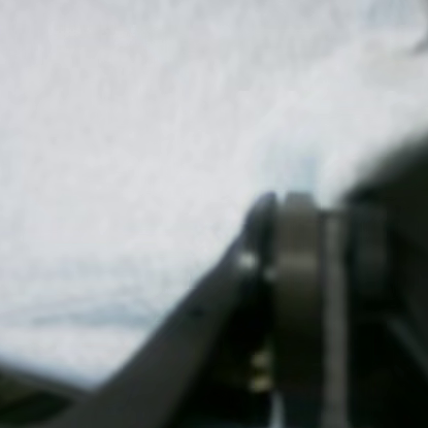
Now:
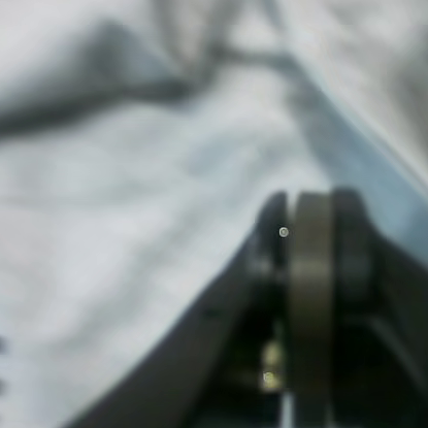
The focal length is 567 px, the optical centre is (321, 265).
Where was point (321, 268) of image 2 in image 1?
moved
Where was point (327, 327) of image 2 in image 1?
on the gripper
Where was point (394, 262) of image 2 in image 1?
on the gripper
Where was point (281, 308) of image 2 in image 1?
on the gripper
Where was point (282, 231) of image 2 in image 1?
on the gripper
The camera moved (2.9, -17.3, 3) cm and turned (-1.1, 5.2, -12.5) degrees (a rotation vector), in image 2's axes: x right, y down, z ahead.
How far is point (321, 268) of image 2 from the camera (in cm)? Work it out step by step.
In image 1: it moved, so can't triangulate
Depth: about 9.1 cm
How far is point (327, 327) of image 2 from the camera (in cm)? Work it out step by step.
In image 1: it moves with the camera, so can't triangulate
Depth: about 9.2 cm
